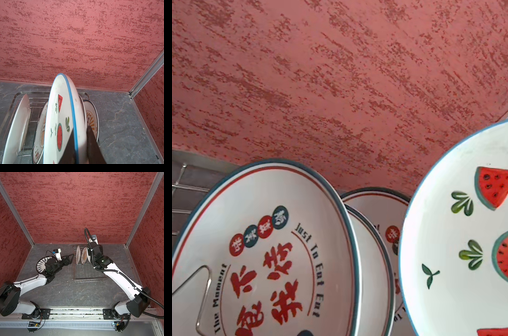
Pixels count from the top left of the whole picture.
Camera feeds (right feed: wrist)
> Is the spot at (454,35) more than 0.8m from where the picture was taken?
No
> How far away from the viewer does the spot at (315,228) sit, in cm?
~23.6cm
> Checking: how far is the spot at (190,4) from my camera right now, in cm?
~37.2cm
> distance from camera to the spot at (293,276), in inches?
~9.2in
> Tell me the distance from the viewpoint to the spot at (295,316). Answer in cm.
~22.0cm
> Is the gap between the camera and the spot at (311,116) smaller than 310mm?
No
